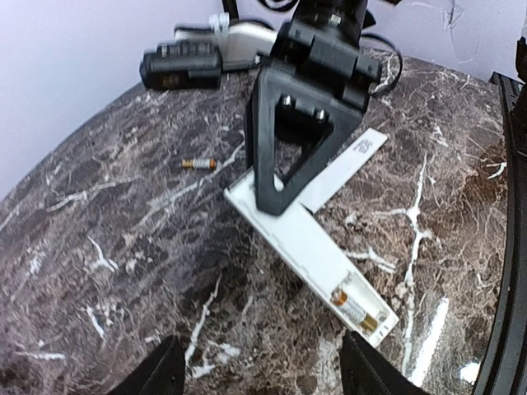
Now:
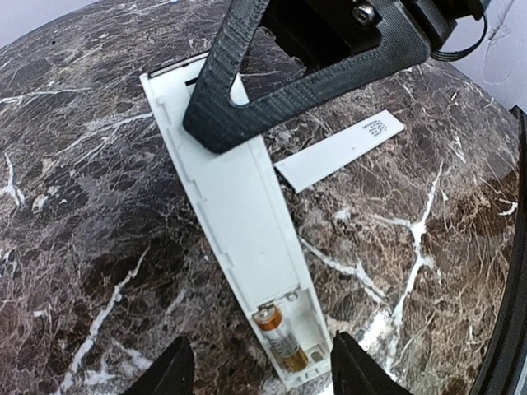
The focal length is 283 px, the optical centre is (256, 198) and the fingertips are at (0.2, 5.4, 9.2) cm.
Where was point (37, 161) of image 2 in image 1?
[119, 238]
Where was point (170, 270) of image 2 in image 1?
[239, 285]
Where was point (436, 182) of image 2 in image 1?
[422, 171]
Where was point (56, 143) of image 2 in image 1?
[130, 222]
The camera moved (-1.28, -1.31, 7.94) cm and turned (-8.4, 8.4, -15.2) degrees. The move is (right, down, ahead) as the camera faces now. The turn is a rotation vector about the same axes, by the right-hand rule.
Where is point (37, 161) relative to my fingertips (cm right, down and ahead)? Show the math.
In image 1: (119, 238)
Lens distortion: too large to triangulate
Depth by eye ≈ 18.5 cm
Right of the camera ≈ -18.2 cm
Down from the camera ≈ -3.1 cm
From the fingertips = (right, down, depth) − fingertips = (-18.2, -3.1, 18.5) − (0.2, 5.4, 9.2) = (-18.4, -8.5, 9.3) cm
Is that point where the fingertips would close? no
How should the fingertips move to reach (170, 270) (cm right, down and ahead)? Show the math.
In image 1: (239, 285)
Lens distortion: small
With the camera's turn undone = (239, 285) rotated by (8.4, -8.4, 15.2) degrees = (181, 230)
Shift in y = 230 − 270 = -40 px
Pixels from centre = 230 − 198 = 32 px
Depth = (focal length × move down − pixels from centre × move ahead) ÷ shift = (283 × (-1.31) − 32 × 7.94) ÷ (-40) = (-370.73 − 254.08) ÷ (-40) = -624.81 ÷ (-40) = 15.6 cm
Right of the camera ≈ -5.0 cm
Down from the camera ≈ 4.2 cm
From the fingertips = (right, down, depth) − fingertips = (-5.0, 4.2, 15.6) − (0.2, 5.4, 9.2) = (-5.2, -1.2, 6.4) cm
Is that point where the fingertips would close? no
